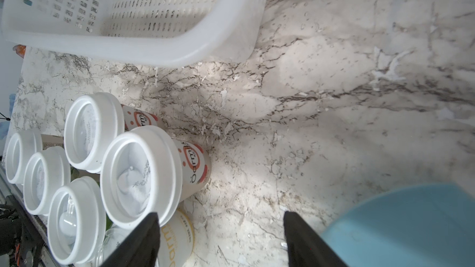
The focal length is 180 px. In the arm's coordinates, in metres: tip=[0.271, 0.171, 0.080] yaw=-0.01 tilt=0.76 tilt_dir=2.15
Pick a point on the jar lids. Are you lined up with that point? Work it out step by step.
Jar lids: at (139, 173)
Going straight down, the gripper lands at: (257, 194)
Gap right in the image ≈ -0.080 m
Gap up in the image ≈ 0.018 m
Image right, in the arm's axes = (cos(yaw), sin(yaw)) = (cos(-0.01), sin(-0.01)) = (1.000, -0.010)
Image up, in the arm's axes = (-sin(yaw), cos(yaw)) = (0.010, 1.000)
Move = gap right × image right + gap up × image up = -0.080 × (1.000, -0.010) + 0.018 × (0.010, 1.000) = (-0.080, 0.019) m
Goal = tip + move = (0.271, 0.171) + (-0.080, 0.019) = (0.191, 0.190) m
Distance to move = √((-0.080)² + 0.019²) = 0.082 m
Lined up (within 0.02 m)? 0.082 ≥ 0.02, so no
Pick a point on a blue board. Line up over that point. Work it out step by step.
Blue board: at (406, 235)
Going straight down, the gripper lands at: (257, 194)
Gap right in the image ≈ 0.094 m
Gap up in the image ≈ -0.011 m
Image right, in the arm's axes = (cos(yaw), sin(yaw)) = (cos(-0.01), sin(-0.01)) = (1.000, -0.010)
Image up, in the arm's axes = (-sin(yaw), cos(yaw)) = (0.010, 1.000)
Move = gap right × image right + gap up × image up = 0.094 × (1.000, -0.010) + (-0.011) × (0.010, 1.000) = (0.094, -0.012) m
Goal = tip + move = (0.271, 0.171) + (0.094, -0.012) = (0.365, 0.159) m
Distance to move = √(0.094² + (-0.012)²) = 0.095 m
Lined up to begin with (within 0.02 m)? 0.095 ≥ 0.02, so no
